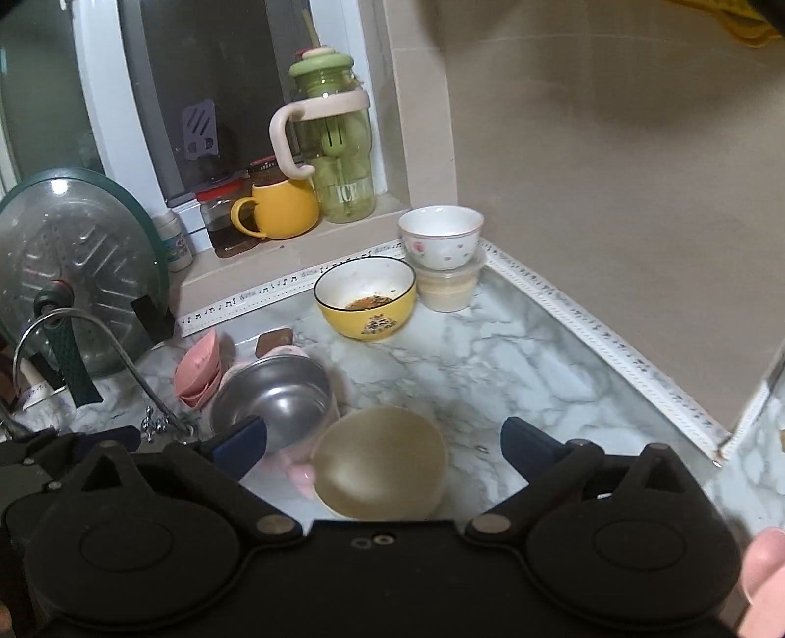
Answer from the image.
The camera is 0.310 meters above the countertop.
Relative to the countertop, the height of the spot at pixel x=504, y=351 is 0.000 meters.
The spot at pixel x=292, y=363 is 0.066 meters above the countertop.
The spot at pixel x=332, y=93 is 0.305 meters above the countertop.
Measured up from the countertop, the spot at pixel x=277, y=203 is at 0.176 meters.
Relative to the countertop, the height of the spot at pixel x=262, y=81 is 0.351 meters.
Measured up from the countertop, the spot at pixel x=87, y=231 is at 0.248 meters.
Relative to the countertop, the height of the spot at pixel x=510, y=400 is 0.000 meters.
